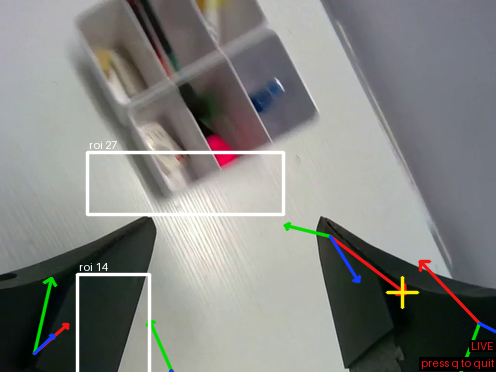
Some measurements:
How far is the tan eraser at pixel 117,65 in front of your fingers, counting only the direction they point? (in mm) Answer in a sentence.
The approach-axis offset between the TCP and the tan eraser at pixel 117,65 is 249 mm.
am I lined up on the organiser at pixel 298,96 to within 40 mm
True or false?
False.
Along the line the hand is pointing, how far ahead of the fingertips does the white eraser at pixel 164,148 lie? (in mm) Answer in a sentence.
The remaining forward travel before the fingers are even with the white eraser at pixel 164,148 is 184 mm.
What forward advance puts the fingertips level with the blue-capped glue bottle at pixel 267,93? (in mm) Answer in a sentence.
Counting only the direction the gripper points, the blue-capped glue bottle at pixel 267,93 is ahead of the jaw tips by 166 mm.
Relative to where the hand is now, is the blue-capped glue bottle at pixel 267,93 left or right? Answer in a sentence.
Aligning the TCP with the blue-capped glue bottle at pixel 267,93 requires a shift to the right.
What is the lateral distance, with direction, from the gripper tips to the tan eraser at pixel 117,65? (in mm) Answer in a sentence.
The TCP must translate sideways to align with the tan eraser at pixel 117,65, by 146 mm to the left.
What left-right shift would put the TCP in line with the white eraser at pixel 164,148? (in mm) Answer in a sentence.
The lateral shift required before the jaws line up with the white eraser at pixel 164,148 is 94 mm to the left.
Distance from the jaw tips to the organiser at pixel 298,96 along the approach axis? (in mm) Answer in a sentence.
Measured along the approach axis, the fingertips are short of the organiser at pixel 298,96 by 170 mm.
